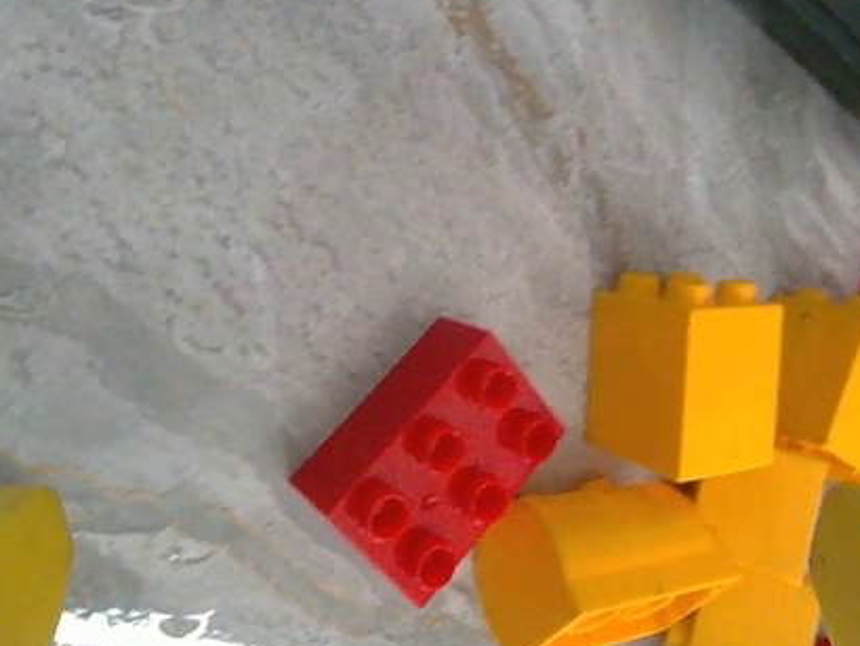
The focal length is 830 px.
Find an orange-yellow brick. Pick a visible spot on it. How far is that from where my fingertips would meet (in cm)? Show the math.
Where the fingertips would meet: at (440, 532), depth ≈ 9.3 cm
Orange-yellow brick: at (682, 405), depth ≈ 17.9 cm
Forward = object depth - fingertip depth = 17.9 - 9.3 = 8.6 cm
Right of the fingertips ≈ 5.4 cm
Down from the fingertips ≈ 0.5 cm
Straight-line distance = √(forward² + right² + down²) = √(8.6² + 5.4² + 0.5²) = 10.2 cm
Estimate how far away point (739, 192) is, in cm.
23.0
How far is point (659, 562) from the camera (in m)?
0.176
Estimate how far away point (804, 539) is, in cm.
20.4
